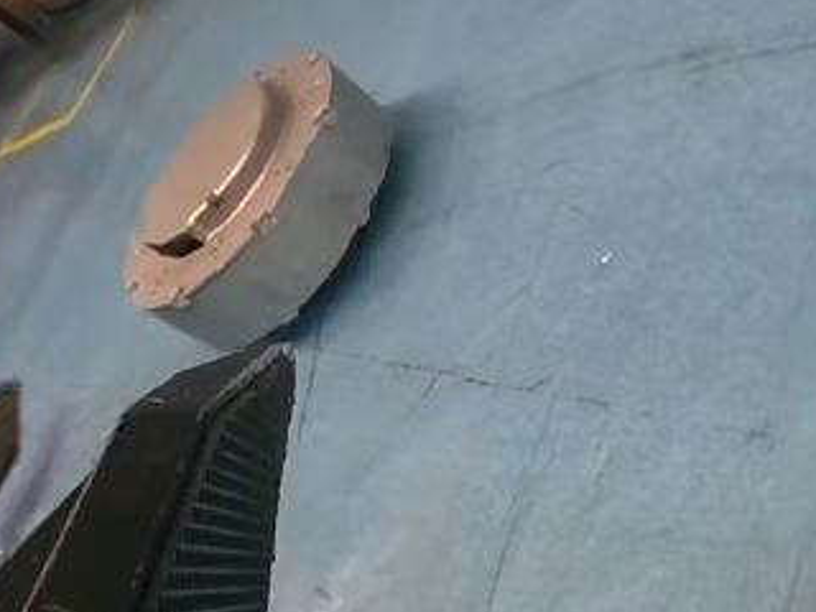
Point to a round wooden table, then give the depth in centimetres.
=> not in view
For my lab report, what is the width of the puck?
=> 8.9 cm
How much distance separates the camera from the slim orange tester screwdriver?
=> can't see any slim orange tester screwdriver
